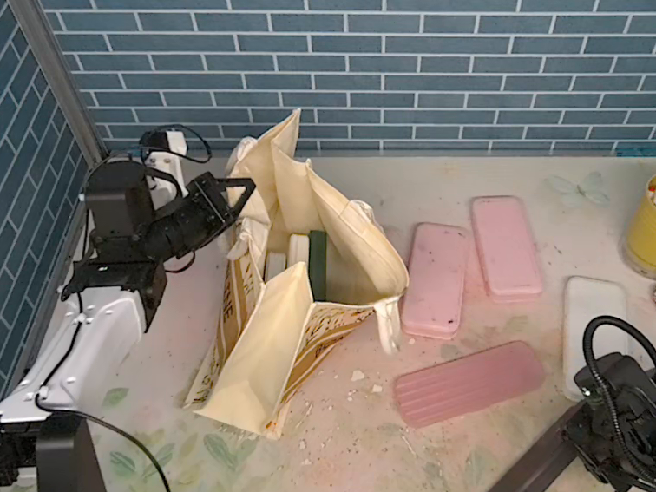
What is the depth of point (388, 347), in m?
0.765
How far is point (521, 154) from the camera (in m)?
1.272
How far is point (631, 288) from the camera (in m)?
1.041
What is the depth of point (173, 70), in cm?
112.1
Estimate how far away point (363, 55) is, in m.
1.098
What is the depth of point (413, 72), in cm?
112.4
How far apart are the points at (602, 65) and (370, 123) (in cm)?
42.7
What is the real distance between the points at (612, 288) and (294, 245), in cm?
51.1
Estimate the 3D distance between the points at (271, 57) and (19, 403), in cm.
76.0
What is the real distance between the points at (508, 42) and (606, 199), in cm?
34.4
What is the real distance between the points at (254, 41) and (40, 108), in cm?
37.9
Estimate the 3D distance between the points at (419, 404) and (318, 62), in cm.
59.2
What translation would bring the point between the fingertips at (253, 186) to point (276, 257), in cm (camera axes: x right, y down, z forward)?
0.8, 10.3, 13.2
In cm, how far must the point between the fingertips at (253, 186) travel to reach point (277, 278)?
17.5
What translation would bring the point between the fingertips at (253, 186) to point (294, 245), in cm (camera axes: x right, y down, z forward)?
3.4, 8.5, 15.0
